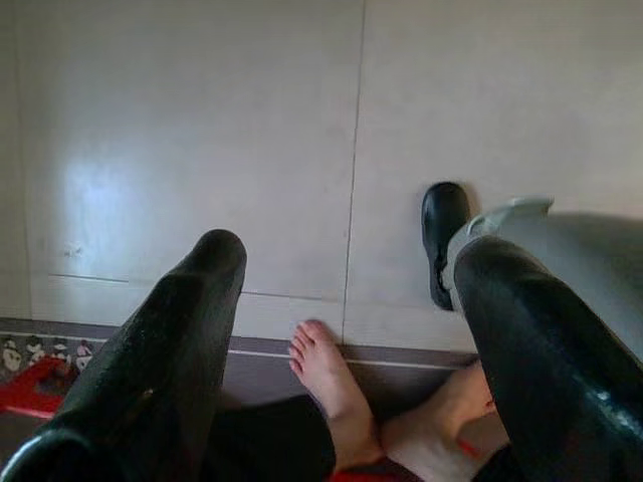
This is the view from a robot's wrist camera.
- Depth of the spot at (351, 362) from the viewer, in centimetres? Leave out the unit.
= 70.1
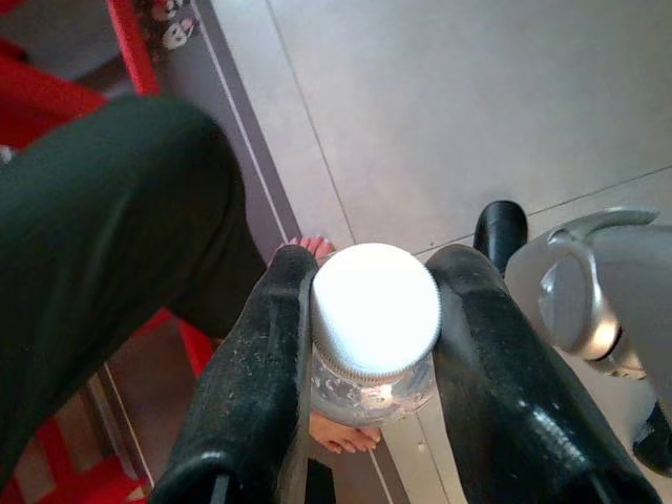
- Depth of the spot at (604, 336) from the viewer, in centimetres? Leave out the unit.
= 25.4
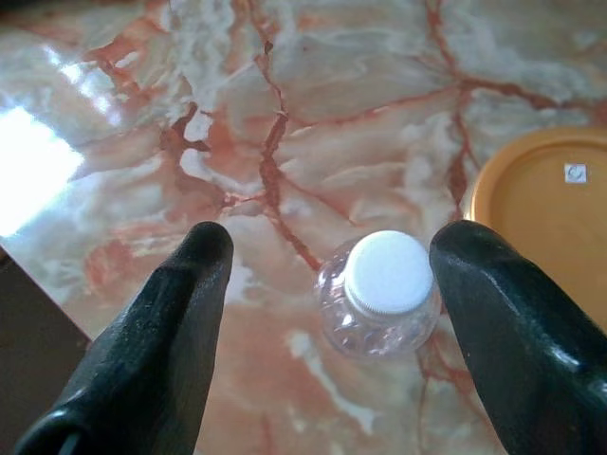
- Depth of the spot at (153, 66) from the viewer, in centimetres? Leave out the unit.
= 36.0
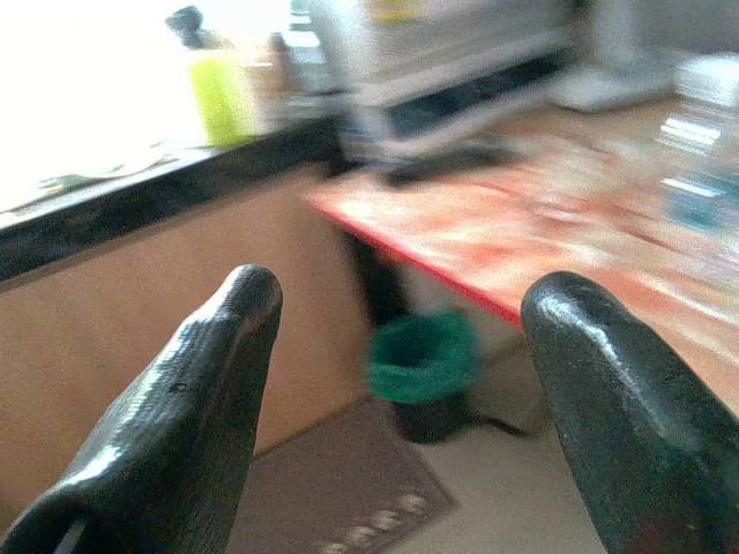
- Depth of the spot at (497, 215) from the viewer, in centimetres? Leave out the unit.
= 56.3
